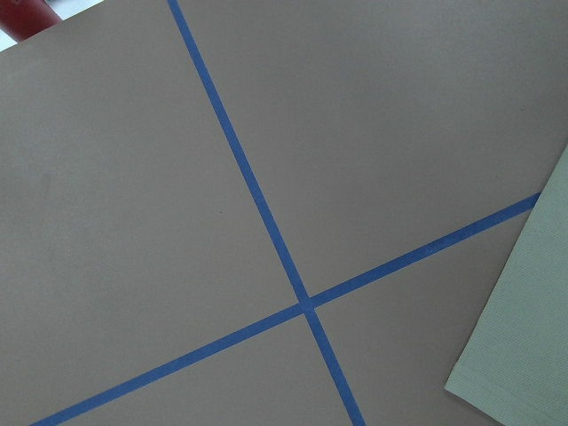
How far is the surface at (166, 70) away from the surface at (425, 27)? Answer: That's roughly 26.8 cm.
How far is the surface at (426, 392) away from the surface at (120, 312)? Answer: That's roughly 28.1 cm.
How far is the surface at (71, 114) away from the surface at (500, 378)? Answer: That's roughly 48.2 cm.
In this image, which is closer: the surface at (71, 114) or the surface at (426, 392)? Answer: the surface at (426, 392)
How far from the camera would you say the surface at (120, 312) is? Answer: Looks like 38.8 cm.
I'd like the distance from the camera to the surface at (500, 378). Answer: The surface at (500, 378) sits about 33.7 cm away.
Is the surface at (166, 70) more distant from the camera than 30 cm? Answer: Yes
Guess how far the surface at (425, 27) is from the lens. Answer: Roughly 41.0 cm.
